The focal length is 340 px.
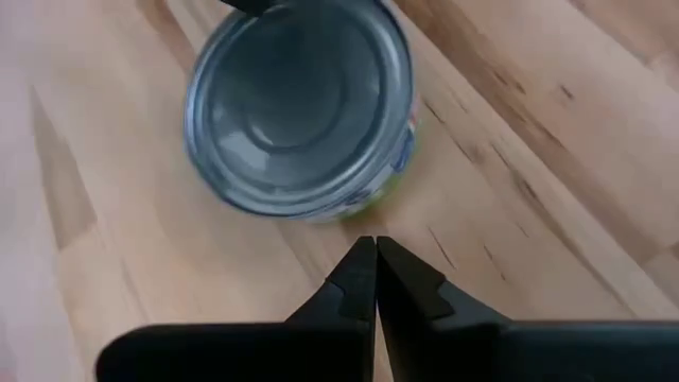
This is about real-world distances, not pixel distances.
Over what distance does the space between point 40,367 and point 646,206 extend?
0.276 m

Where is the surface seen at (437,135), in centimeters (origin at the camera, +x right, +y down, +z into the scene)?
(3.5, -2.2, 13.2)

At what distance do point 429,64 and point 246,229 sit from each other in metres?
0.104

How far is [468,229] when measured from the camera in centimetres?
12.3

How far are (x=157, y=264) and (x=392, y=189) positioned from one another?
11.8 cm

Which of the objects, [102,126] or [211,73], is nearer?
[211,73]

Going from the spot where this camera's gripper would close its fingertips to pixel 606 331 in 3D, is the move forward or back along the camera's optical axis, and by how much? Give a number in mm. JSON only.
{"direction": "back", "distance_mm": 74}

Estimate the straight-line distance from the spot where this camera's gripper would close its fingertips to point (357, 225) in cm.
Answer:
2.8

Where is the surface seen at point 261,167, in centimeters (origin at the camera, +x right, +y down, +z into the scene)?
(-2.8, -0.8, 11.4)

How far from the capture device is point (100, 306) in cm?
17.1

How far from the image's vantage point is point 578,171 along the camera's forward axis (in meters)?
0.115

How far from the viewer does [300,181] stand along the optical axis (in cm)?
11.0

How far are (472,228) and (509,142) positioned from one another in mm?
34

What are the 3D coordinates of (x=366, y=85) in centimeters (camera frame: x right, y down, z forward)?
(0.6, -3.4, 10.9)

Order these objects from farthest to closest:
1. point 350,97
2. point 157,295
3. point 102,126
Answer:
1. point 102,126
2. point 157,295
3. point 350,97

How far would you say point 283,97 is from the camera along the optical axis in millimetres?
116

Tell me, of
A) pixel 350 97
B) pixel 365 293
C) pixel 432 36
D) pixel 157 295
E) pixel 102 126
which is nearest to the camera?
pixel 365 293

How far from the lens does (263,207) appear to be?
0.361 ft

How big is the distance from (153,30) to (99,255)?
12.6cm

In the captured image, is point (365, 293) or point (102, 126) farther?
point (102, 126)

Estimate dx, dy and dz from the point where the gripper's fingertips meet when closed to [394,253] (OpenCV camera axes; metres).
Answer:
(0.002, -0.002, -0.019)

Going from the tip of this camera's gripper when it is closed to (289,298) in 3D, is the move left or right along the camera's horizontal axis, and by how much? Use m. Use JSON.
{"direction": "left", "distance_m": 0.034}

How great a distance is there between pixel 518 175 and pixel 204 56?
11.8 cm

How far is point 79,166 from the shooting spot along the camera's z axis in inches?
7.55

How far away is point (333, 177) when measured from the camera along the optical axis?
10.7 cm

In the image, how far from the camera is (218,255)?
154mm

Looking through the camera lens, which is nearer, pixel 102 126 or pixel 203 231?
pixel 203 231
